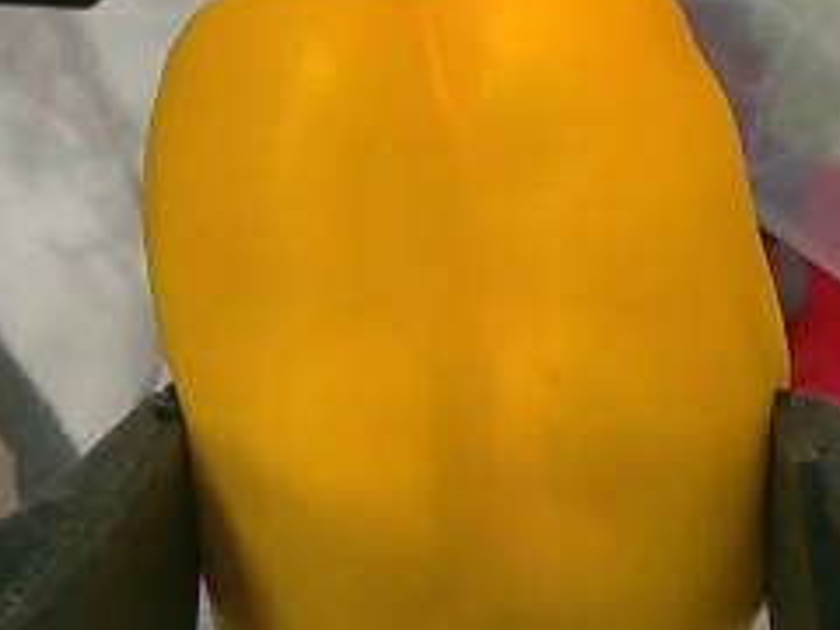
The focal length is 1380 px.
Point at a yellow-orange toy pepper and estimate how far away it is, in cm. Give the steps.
Location: (456, 306)
Endpoints: (179, 400), (776, 280)
Span in pixels = √((776 − 179)² + (400 − 280)²) = 609 px
Real span ≈ 5.9 cm
Depth = focal length × real span ÷ span in pixels = 1380 × 5.9 ÷ 609 = 13.4 cm
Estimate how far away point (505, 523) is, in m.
0.128
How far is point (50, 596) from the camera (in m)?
0.091
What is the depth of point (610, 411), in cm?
12.7
